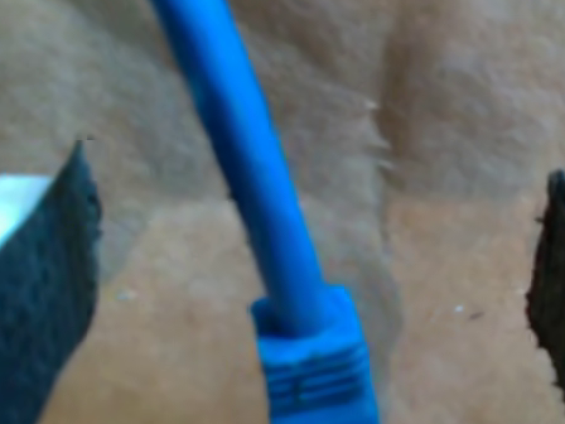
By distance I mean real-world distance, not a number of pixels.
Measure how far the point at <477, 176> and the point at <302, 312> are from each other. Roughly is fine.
~27mm.

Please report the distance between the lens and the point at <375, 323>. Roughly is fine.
~95mm.

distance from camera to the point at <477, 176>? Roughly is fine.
~88mm.

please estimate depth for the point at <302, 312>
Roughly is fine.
~79mm.

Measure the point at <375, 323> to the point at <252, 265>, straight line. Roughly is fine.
~17mm.

